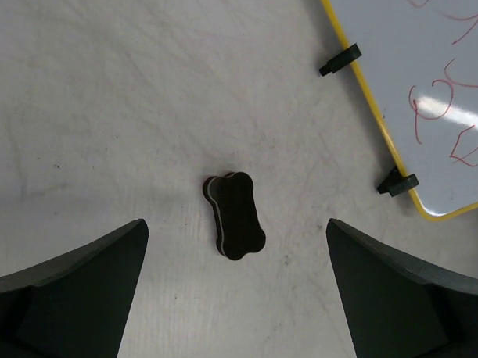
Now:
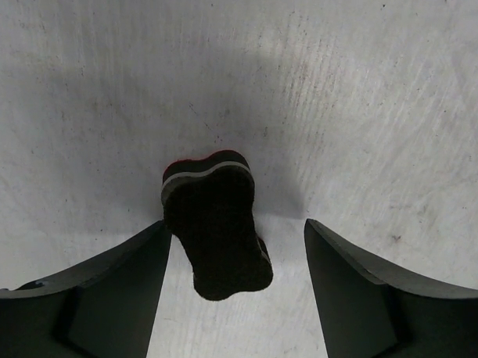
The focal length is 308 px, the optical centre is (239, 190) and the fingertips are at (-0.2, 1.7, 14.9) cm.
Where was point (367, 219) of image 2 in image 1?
[303, 214]
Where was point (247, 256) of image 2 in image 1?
[252, 226]
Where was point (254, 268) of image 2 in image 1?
[255, 234]
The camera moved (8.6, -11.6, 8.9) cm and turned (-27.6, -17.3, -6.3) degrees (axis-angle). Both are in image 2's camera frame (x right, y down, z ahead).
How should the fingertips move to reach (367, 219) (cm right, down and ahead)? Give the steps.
In image 1: (303, 214)
Lens distortion: small
With the camera's turn undone = (303, 214) rotated by (27.6, 17.3, 6.3) degrees = (428, 65)
Parallax in y = 65 - 219 = -154 px
Pixels from centre = 65 - 190 = -125 px
Depth = (focal length × move down - pixels from centre × move ahead) / parallax = (308 × (-11.6) - (-125) × 8.9) / (-154) = (-3572.8 - (-1112.5)) / (-154) = -2460.3 / (-154) = 16.0 cm
Right of the camera = (x - centre x) × depth / focal length = (367 - 239) × 16.0 / 308 = 6.6 cm
Down from the camera = (y - centre y) × depth / focal length = (219 - 190) × 16.0 / 308 = 1.5 cm
From the fingertips = (right, down, depth) - fingertips = (6.6, 1.5, 16.0) - (-0.2, 1.7, 14.9) = (6.8, -0.2, 1.1) cm
Would the fingertips close on that exact spot? no
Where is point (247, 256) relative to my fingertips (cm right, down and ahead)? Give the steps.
In image 1: (252, 226)
Lens distortion: small
With the camera's turn undone = (252, 226) rotated by (27.6, 17.3, 6.3) degrees = (360, 76)
Parallax in y = 76 - 256 = -180 px
Pixels from centre = 76 - 190 = -114 px
Depth = (focal length × move down - pixels from centre × move ahead) / parallax = (308 × (-11.6) - (-114) × 8.9) / (-180) = (-3572.8 - (-1014.6)) / (-180) = -2558.2 / (-180) = 14.2 cm
Right of the camera = (x - centre x) × depth / focal length = (247 - 239) × 14.2 / 308 = 0.4 cm
Down from the camera = (y - centre y) × depth / focal length = (256 - 190) × 14.2 / 308 = 3.0 cm
From the fingertips = (right, down, depth) - fingertips = (0.4, 3.0, 14.2) - (-0.2, 1.7, 14.9) = (0.6, 1.3, -0.7) cm
Would the fingertips close on that exact spot? yes
